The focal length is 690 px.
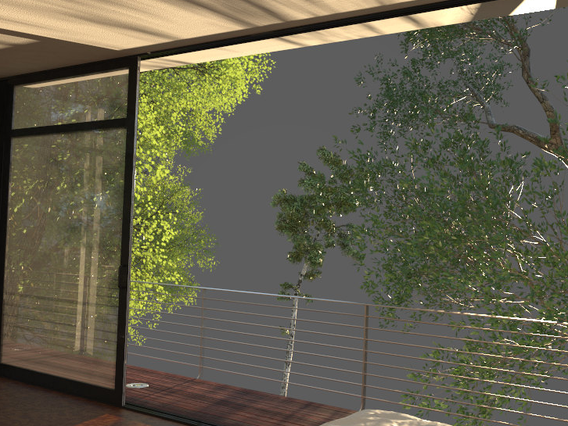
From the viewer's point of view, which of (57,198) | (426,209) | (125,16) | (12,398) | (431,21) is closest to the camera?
(125,16)

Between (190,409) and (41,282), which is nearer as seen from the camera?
(190,409)

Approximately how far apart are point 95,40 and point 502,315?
4787mm

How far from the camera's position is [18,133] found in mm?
5974

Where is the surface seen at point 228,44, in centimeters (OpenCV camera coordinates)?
(-36, -110, 460)

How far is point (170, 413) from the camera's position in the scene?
4770 mm

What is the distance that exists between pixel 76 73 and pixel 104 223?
121cm

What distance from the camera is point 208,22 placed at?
12.8 feet

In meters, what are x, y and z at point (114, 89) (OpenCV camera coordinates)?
(-1.22, -0.90, 5.21)

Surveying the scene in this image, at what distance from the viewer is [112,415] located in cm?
477

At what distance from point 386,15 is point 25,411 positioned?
3.51m

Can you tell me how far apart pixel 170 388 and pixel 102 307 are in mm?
906

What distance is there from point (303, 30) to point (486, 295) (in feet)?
18.6

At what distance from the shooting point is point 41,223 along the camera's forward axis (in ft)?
18.7

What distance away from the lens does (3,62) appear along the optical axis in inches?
207

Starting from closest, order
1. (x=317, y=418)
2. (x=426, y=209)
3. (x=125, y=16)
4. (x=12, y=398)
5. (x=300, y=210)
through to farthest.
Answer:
(x=125, y=16)
(x=317, y=418)
(x=12, y=398)
(x=426, y=209)
(x=300, y=210)

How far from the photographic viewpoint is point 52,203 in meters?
5.63

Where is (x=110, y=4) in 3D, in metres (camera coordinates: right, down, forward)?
(-0.81, -0.99, 3.39)

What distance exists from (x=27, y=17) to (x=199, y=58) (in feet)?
6.36

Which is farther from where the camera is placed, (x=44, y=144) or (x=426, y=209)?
(x=426, y=209)

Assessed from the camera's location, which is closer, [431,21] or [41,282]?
[431,21]

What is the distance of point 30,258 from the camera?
19.0 ft

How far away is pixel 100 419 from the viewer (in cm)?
467
